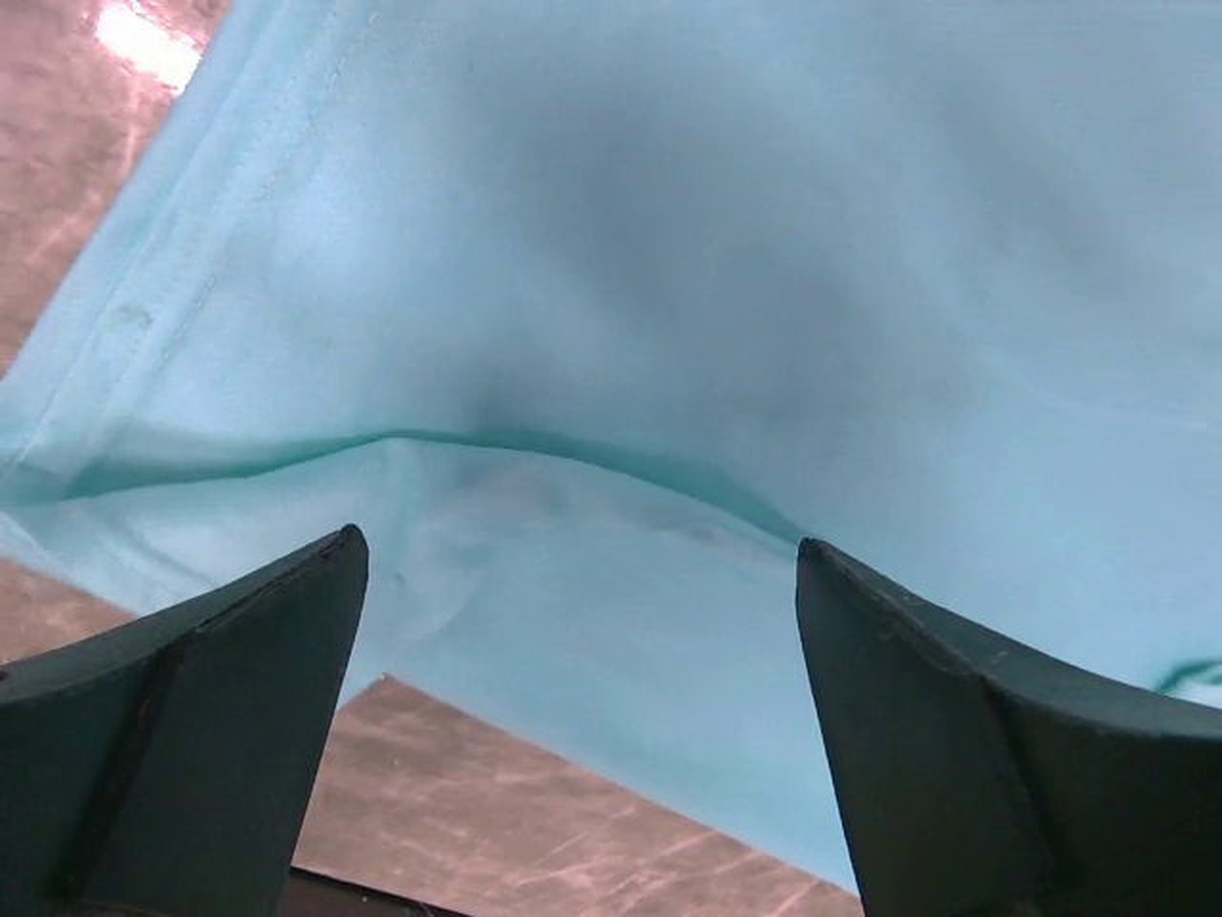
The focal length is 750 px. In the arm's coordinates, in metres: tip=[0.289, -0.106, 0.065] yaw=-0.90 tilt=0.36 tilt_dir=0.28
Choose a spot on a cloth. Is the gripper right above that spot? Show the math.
Cloth: pixel (592, 300)
Going straight down, the gripper lands at: (558, 421)
Gap right in the image ≈ 0.010 m
Gap up in the image ≈ 0.033 m
Image right, in the arm's axes = (cos(yaw), sin(yaw)) = (cos(-0.90), sin(-0.90)) = (0.622, -0.783)
Image up, in the arm's axes = (-sin(yaw), cos(yaw)) = (0.783, 0.622)
Move = gap right × image right + gap up × image up = 0.010 × (0.622, -0.783) + 0.033 × (0.783, 0.622) = (0.032, 0.013) m
Goal = tip + move = (0.289, -0.106) + (0.032, 0.013) = (0.321, -0.093) m
Length of the move = √(0.032² + 0.013²) = 0.035 m
Lined up (within 0.02 m)? 0.035 ≥ 0.02, so no
